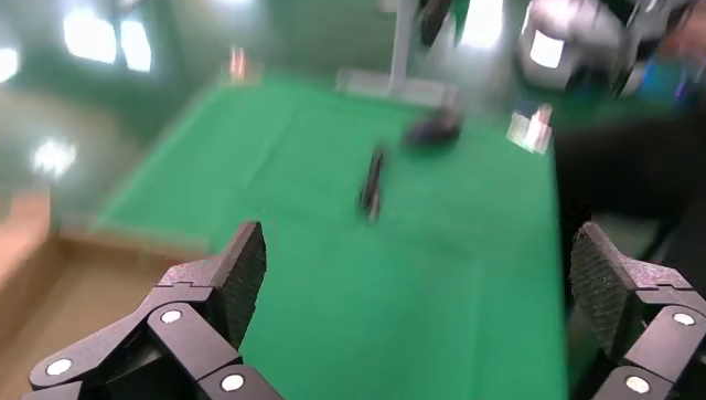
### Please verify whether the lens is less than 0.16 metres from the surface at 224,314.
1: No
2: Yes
2

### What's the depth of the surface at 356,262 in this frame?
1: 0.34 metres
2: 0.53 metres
2

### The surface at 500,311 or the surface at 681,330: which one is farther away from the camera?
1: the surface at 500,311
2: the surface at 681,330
1

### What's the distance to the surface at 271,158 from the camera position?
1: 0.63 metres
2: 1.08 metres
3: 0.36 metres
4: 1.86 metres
1

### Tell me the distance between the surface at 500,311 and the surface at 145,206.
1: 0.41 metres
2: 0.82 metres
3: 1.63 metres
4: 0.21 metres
1

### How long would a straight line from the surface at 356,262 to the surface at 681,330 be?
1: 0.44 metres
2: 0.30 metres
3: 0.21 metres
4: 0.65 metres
1

